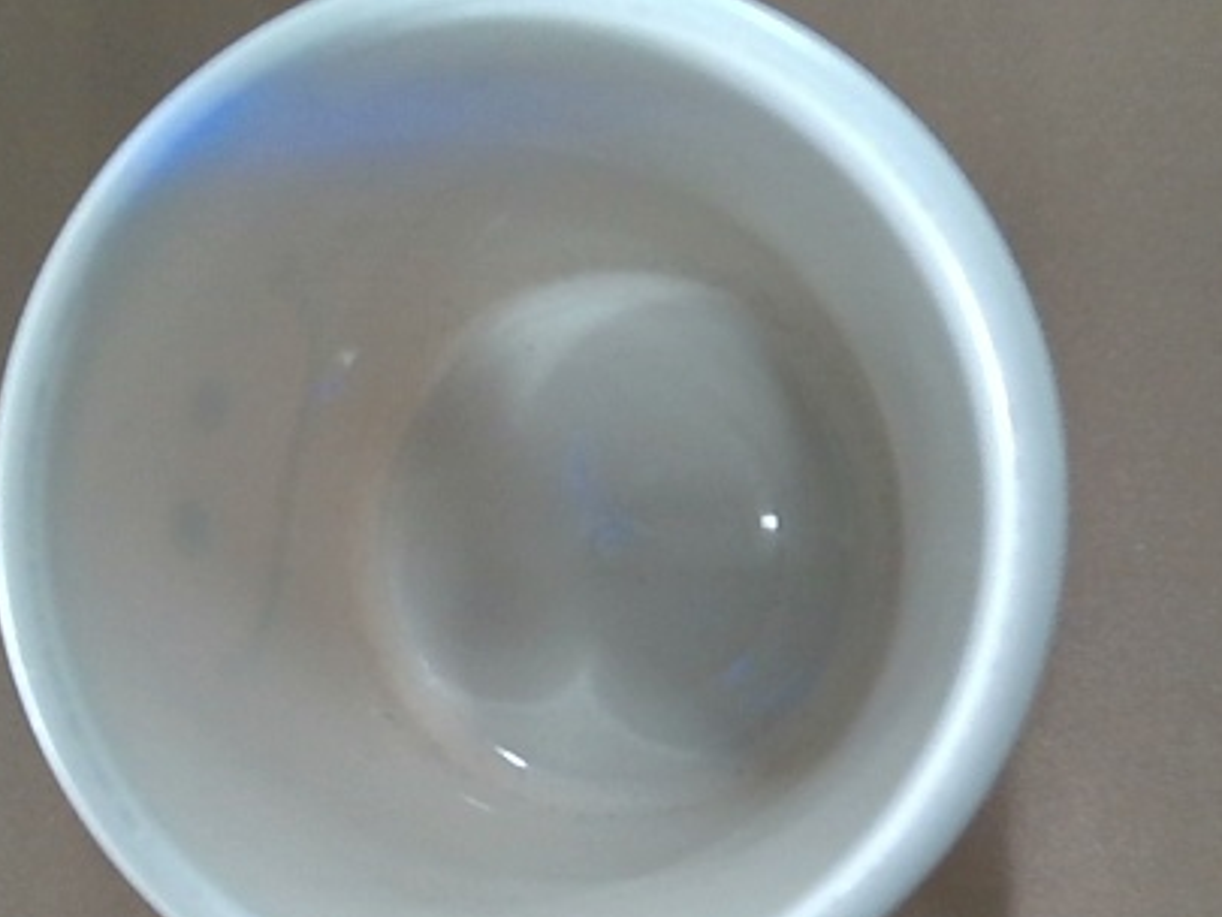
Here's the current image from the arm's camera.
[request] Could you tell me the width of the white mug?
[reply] 9.4 cm
